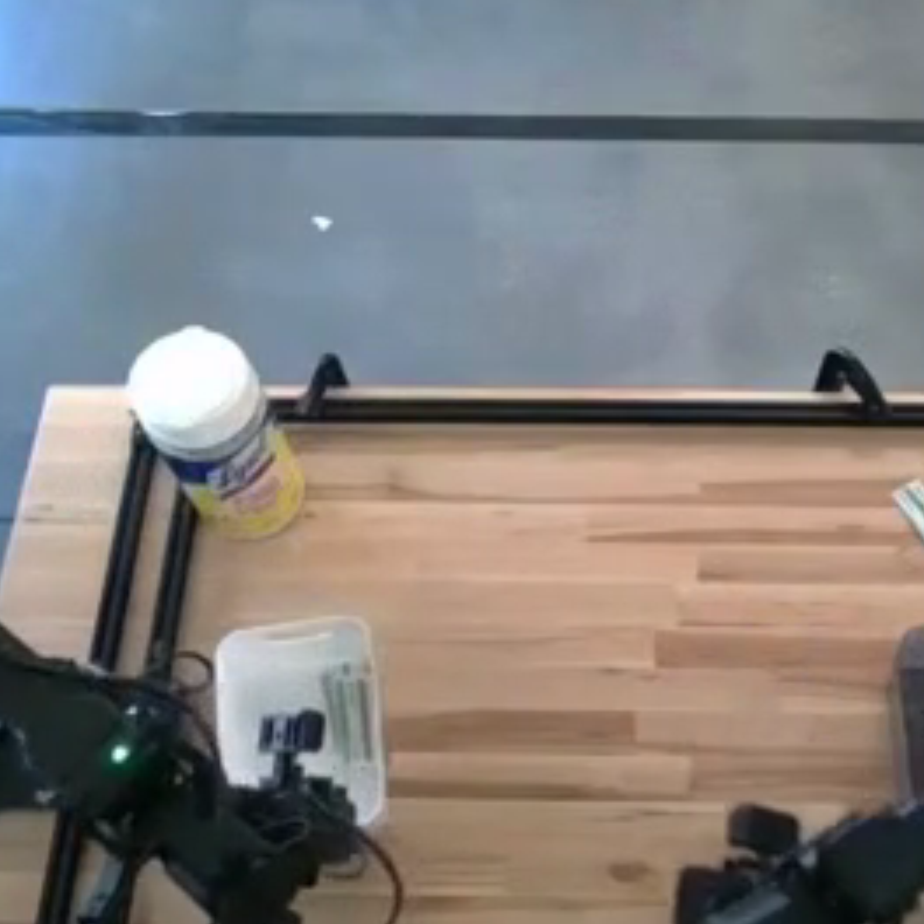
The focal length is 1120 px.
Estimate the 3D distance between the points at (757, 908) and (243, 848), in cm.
35.1
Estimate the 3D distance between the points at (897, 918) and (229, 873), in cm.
43.2
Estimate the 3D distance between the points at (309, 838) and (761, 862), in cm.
37.1
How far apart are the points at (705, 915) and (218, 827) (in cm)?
36.9
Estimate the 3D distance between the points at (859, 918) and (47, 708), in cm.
53.7
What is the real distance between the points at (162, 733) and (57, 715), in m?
0.063
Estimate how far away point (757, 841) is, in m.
0.917
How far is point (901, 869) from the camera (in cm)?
72.9
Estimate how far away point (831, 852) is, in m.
0.754
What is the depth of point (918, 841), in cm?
72.5
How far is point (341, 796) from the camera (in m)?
0.790
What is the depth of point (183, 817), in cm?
71.0
